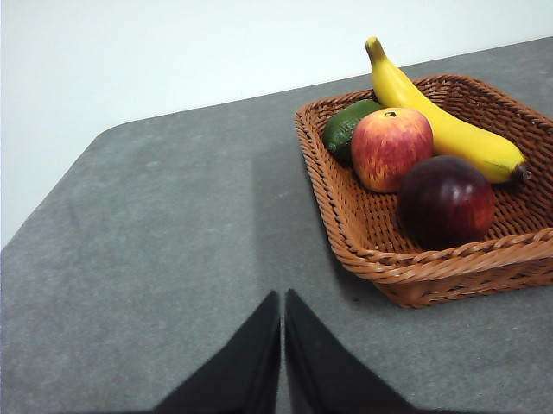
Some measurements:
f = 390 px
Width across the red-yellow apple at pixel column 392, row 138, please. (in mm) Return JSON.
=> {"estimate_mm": 66}
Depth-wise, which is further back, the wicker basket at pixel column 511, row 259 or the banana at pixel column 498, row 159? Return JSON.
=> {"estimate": "banana"}
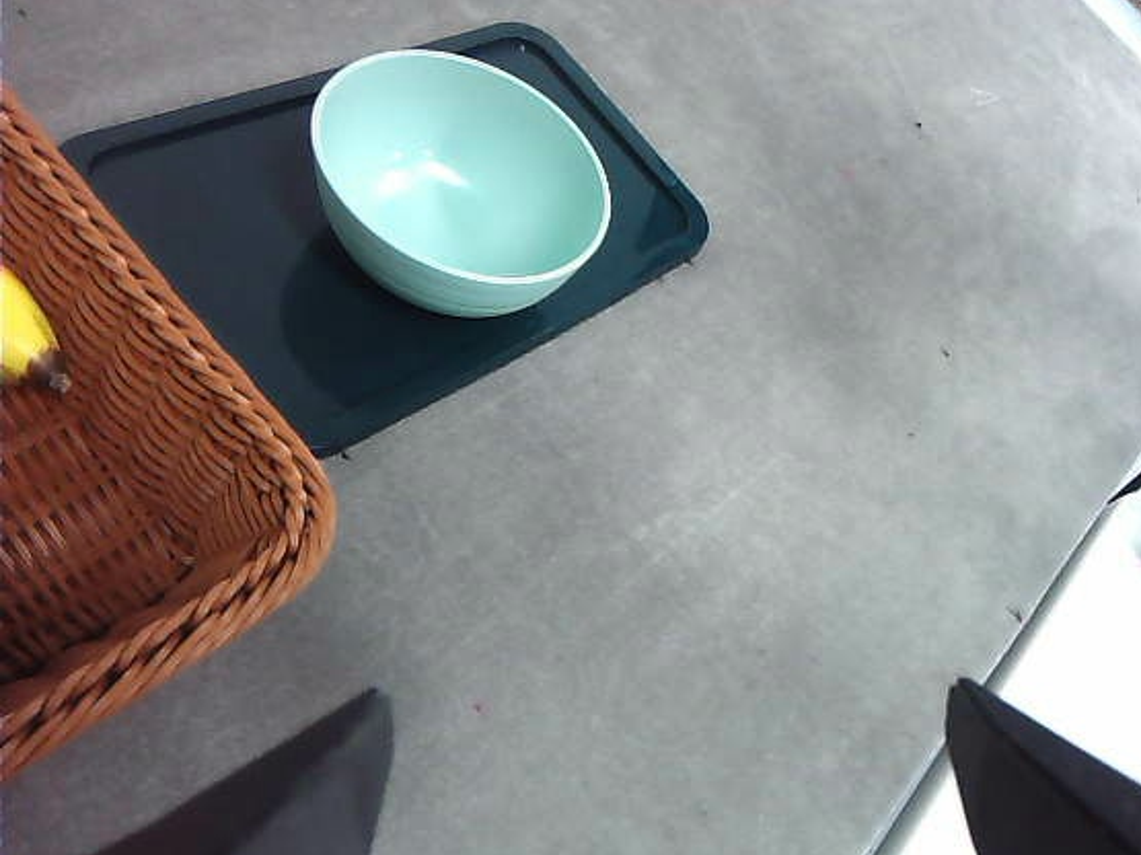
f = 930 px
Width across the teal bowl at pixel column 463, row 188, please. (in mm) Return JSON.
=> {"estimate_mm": 123}
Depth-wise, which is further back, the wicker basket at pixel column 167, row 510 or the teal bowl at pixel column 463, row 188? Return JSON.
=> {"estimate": "teal bowl"}
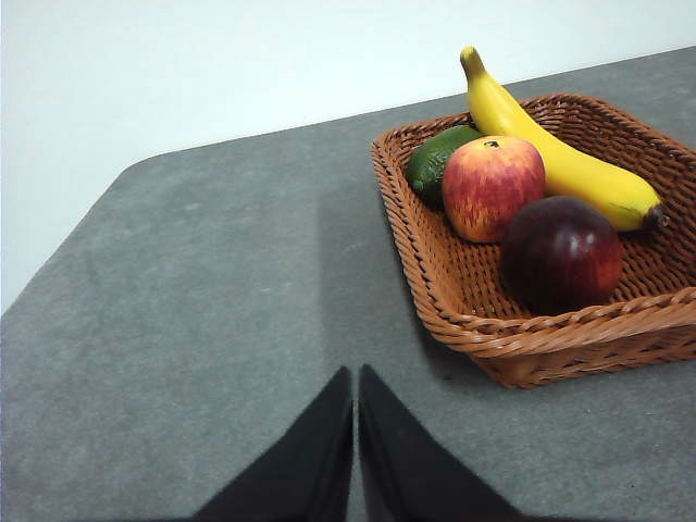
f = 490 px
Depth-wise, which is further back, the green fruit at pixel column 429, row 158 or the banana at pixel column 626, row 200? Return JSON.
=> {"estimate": "green fruit"}
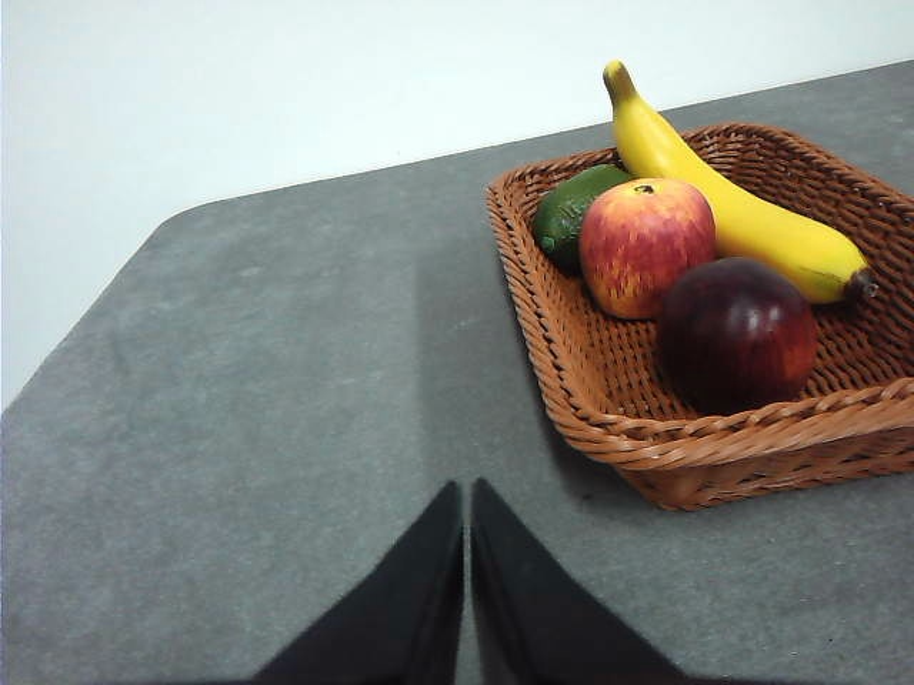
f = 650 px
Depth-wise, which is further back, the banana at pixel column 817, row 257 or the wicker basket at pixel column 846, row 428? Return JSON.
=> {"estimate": "banana"}
